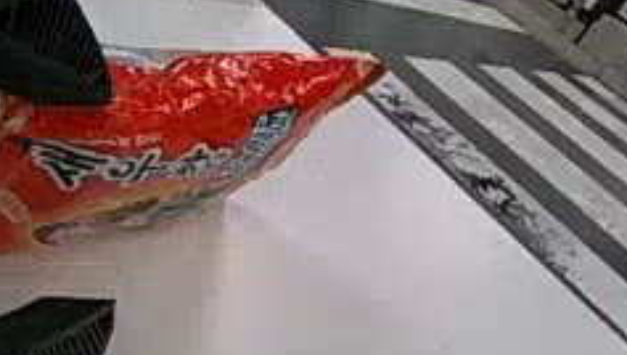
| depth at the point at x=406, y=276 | 45.7 cm |
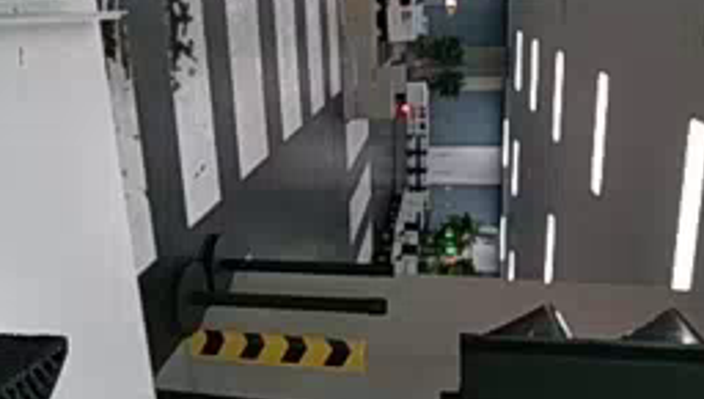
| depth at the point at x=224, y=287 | 306.1 cm |
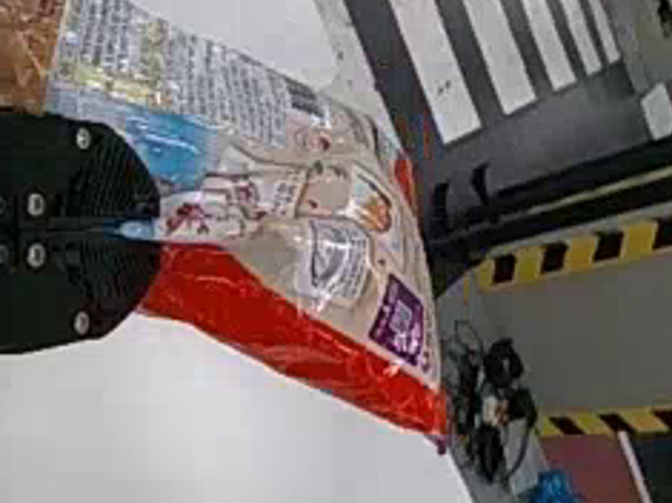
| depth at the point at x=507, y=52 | 321.4 cm |
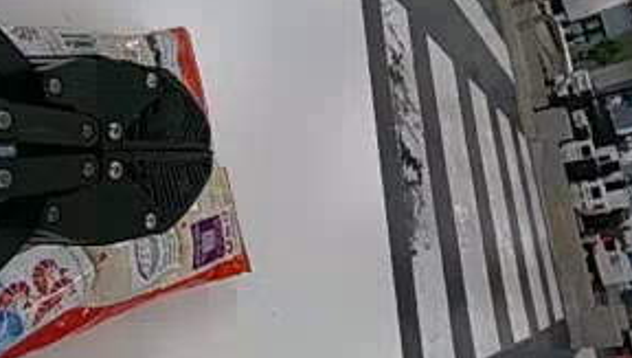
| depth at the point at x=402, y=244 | 233.3 cm |
